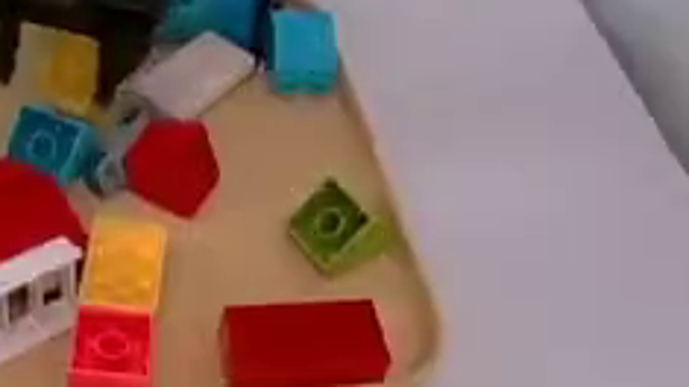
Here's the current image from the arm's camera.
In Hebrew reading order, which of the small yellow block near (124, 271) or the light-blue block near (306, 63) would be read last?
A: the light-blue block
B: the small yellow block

B

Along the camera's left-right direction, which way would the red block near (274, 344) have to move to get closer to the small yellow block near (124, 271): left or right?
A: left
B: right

A

